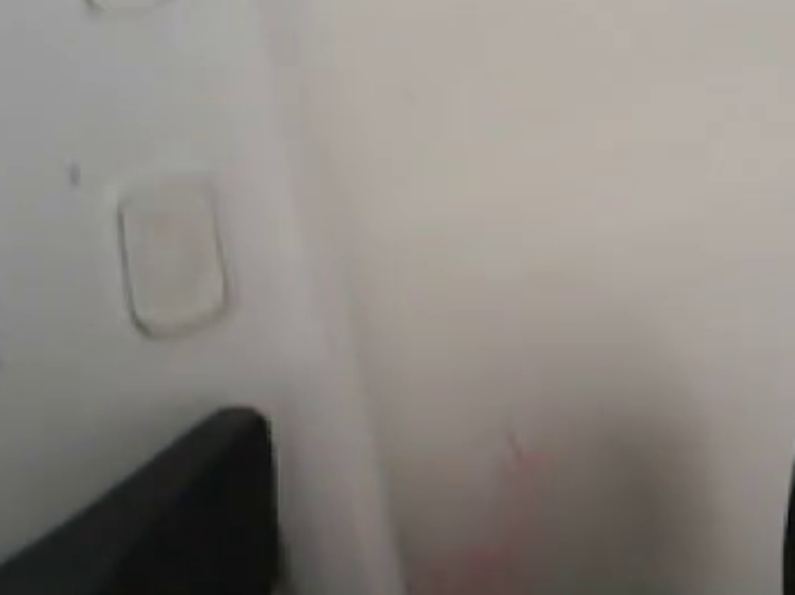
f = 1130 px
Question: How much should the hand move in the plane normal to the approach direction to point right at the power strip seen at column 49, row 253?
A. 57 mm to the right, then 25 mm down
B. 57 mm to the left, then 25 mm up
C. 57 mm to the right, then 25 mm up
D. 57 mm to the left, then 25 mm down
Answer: B

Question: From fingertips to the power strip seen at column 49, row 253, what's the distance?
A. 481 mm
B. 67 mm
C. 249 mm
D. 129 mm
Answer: B

